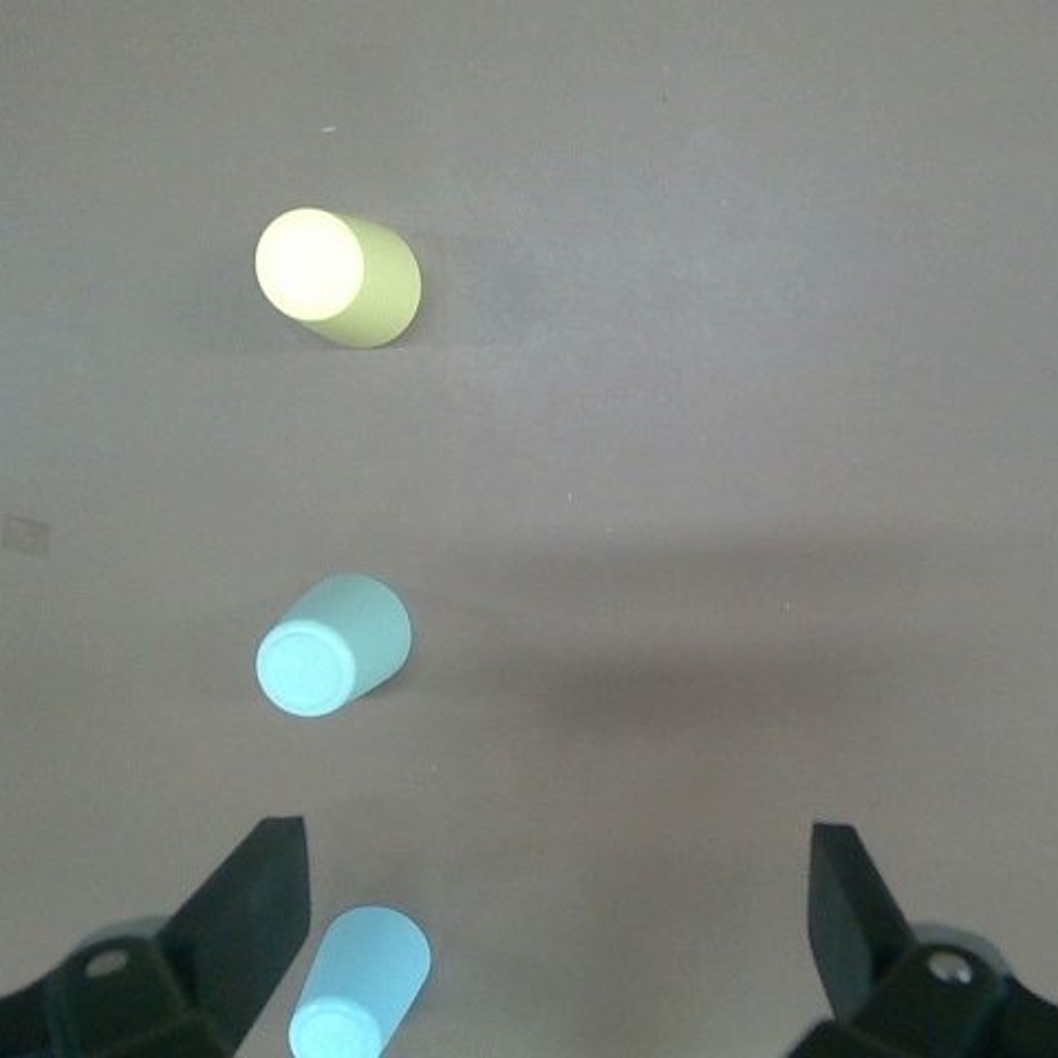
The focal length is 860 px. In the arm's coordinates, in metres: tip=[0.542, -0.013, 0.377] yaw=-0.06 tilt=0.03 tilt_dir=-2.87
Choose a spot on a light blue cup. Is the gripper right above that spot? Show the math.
Light blue cup: pixel (342, 640)
Spot straight below the gripper: (620, 550)
Error right in the picture ≈ -0.152 m
Error up in the picture ≈ -0.037 m
Picture right, in the arm's axes = (cos(yaw), sin(yaw)) = (cos(-0.06), sin(-0.06)) = (0.998, -0.060)
Picture up, in the arm's axes = (-sin(yaw), cos(yaw)) = (0.060, 0.998)
Move = error right · picture right + error up · picture up = -0.152 · (0.998, -0.060) + (-0.037) · (0.060, 0.998) = (-0.154, -0.028) m
New position = tip + move = (0.542, -0.013) + (-0.154, -0.028) = (0.388, -0.041) m
Length of the move = √((-0.154)² + (-0.028)²) = 0.157 m
Lined up (within 0.02 m)? 0.157 ≥ 0.02, so no
